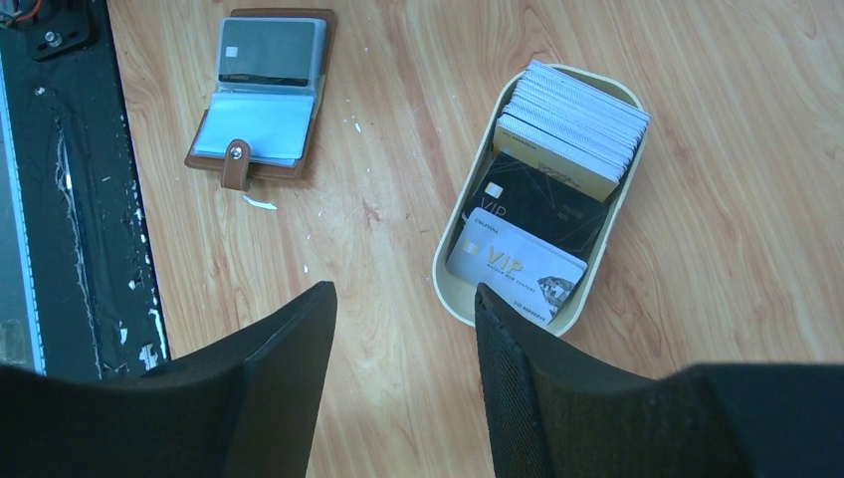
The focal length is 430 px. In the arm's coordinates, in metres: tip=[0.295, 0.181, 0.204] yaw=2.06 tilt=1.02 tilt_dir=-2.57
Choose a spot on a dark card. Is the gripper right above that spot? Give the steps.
Dark card: pixel (543, 206)
Where the gripper would land: (436, 296)
Gap right in the image: about 0.075 m
Gap up in the image: about 0.063 m
Image right, in the arm's axes = (cos(yaw), sin(yaw)) = (cos(2.06), sin(2.06)) = (-0.470, 0.883)
Image up, in the arm's axes = (-sin(yaw), cos(yaw)) = (-0.883, -0.470)
Move = gap right * image right + gap up * image up = 0.075 * (-0.470, 0.883) + 0.063 * (-0.883, -0.470) = (-0.091, 0.037) m
Target = tip + move = (0.295, 0.181) + (-0.091, 0.037) = (0.204, 0.218) m
Distance to move = sqrt((-0.091)^2 + 0.037^2) = 0.098 m
Lined up (within 0.02 m)? 0.098 >= 0.02, so no
